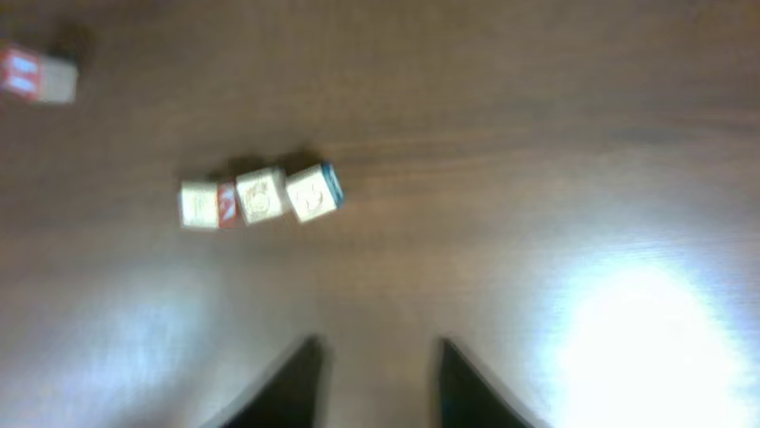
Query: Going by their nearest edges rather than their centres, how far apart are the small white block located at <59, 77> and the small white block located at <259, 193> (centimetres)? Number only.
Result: 15
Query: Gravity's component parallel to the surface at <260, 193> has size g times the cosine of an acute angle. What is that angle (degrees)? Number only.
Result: 81
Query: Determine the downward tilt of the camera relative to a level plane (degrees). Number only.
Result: 74
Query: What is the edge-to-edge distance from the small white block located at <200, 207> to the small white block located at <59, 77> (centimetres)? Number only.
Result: 11
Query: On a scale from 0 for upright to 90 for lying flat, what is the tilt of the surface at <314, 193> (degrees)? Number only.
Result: 81
